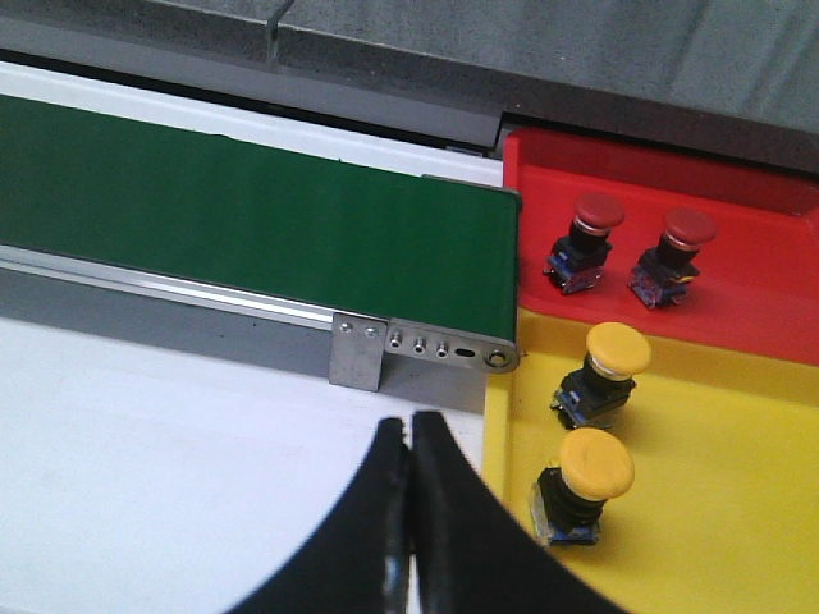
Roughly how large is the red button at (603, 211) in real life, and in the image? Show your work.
True size ≈ 3.5 cm
Opposite edges: (575, 211), (622, 211)
Size in the image = 622 - 575 = 47 px
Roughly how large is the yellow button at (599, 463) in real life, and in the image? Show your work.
True size ≈ 3.6 cm
Opposite edges: (559, 463), (632, 463)
Size in the image = 632 - 559 = 73 px
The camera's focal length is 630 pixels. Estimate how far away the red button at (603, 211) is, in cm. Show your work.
Depth = focal length × true size / size in the image = 630 × 3.5 / 47 = 46.9 cm
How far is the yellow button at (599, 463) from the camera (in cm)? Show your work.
Depth = focal length × true size / size in the image = 630 × 3.6 / 73 = 31.1 cm
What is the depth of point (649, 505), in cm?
38.1
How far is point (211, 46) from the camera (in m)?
0.596
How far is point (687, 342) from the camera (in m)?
0.440
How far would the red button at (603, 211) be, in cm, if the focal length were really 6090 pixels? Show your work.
Depth = focal length × true size / size in the image = 6090 × 3.5 / 47 = 453.5 cm
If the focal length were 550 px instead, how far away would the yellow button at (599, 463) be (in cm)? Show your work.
Depth = focal length × true size / size in the image = 550 × 3.6 / 73 = 27.1 cm
